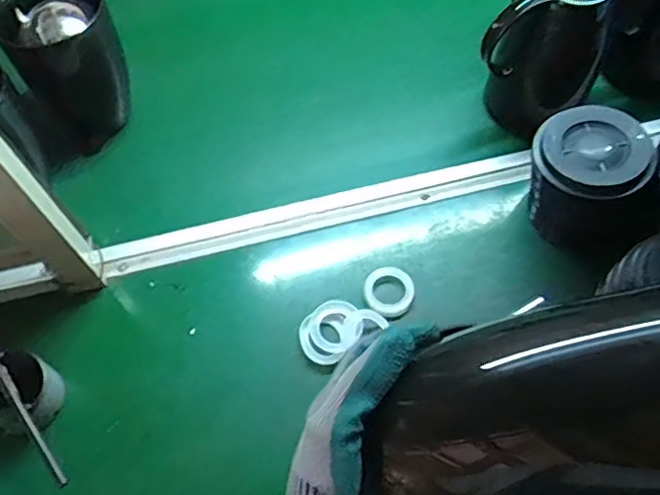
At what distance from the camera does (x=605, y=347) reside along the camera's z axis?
0.317 metres

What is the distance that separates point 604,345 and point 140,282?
1.830ft

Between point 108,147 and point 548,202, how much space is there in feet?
1.959

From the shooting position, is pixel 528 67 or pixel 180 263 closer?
pixel 180 263

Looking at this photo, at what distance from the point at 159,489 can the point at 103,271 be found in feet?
0.845

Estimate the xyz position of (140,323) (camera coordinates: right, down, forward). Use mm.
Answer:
(-226, 90, 725)

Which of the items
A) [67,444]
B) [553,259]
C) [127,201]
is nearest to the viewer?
[67,444]

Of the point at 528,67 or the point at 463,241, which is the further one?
the point at 528,67

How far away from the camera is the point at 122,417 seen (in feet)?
2.284

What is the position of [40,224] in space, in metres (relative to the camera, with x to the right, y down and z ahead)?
(-0.283, -0.023, 0.596)

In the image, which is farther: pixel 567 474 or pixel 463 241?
pixel 463 241

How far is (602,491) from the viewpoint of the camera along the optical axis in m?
0.304

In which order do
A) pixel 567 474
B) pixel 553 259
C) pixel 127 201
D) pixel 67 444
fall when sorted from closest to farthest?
1. pixel 567 474
2. pixel 67 444
3. pixel 553 259
4. pixel 127 201

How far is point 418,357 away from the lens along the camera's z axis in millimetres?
352

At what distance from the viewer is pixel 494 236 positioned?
74.6 centimetres

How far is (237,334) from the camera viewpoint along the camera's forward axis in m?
0.734

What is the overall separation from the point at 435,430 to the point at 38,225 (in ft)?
1.456

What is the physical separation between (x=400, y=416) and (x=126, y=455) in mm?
447

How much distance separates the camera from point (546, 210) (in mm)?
743

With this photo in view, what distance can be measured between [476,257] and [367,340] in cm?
38.5

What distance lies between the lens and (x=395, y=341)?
13.25 inches

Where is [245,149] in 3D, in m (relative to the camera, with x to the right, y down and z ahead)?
(-0.127, -0.147, 0.921)

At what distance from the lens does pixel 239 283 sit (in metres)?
0.740
